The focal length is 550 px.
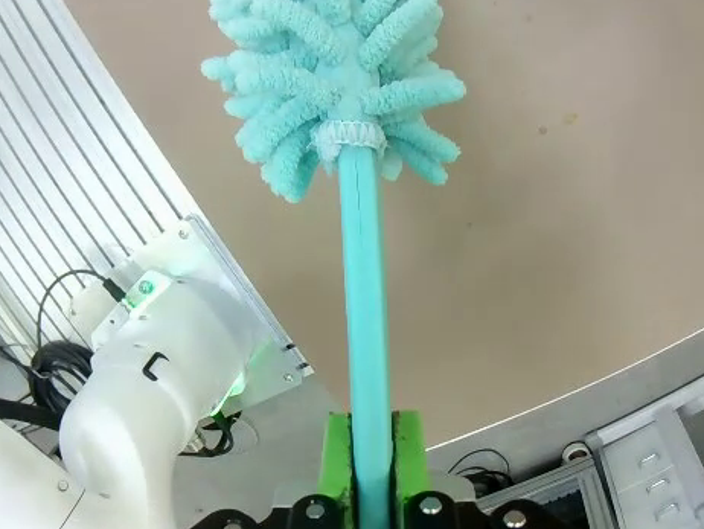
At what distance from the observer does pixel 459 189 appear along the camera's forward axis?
1.328 ft

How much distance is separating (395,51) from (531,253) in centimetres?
31.7

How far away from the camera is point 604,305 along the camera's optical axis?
42.4cm

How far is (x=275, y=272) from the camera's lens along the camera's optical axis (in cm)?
45.0

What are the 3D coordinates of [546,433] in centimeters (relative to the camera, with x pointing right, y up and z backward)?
(58.5, -50.2, -152.2)

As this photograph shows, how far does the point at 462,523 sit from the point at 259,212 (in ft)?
1.181

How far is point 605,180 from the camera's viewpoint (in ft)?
1.264

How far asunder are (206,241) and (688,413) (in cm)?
149.5

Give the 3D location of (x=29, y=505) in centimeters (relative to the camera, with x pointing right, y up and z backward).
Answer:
(-22.1, -16.4, -30.5)

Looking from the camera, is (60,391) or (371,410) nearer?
(371,410)

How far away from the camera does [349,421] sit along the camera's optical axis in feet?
0.437

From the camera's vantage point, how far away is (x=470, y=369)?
46.3 centimetres

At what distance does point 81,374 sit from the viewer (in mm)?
685

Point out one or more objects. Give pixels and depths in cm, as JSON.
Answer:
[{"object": "duster", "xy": [328, 29], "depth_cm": 12.4}]

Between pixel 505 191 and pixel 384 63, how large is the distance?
0.290 metres

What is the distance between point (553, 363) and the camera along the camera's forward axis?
1.479 ft

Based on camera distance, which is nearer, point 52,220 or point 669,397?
point 52,220

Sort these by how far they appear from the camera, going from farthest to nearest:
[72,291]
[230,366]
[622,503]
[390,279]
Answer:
[622,503]
[72,291]
[230,366]
[390,279]
